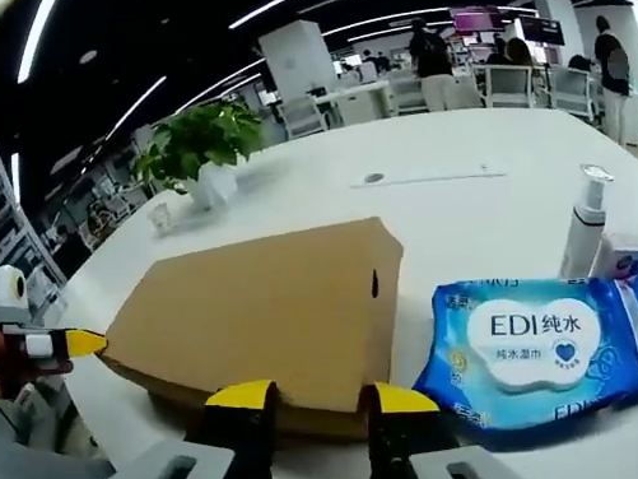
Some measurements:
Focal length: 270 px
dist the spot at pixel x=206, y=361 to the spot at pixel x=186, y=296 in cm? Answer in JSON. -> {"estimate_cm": 8.1}
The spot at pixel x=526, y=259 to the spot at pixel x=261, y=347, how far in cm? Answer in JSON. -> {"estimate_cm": 27.3}
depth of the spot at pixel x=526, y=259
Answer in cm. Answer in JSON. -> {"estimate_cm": 22.7}
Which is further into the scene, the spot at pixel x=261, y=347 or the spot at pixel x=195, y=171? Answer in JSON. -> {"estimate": "spot at pixel x=195, y=171"}
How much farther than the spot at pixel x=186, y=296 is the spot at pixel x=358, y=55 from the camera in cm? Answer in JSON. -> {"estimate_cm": 474.8}
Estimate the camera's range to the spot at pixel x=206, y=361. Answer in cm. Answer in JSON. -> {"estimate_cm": 14.2}
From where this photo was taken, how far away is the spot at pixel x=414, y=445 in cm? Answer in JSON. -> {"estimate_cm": 5.8}
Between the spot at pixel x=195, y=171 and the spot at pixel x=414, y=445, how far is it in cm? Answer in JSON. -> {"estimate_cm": 63.6}
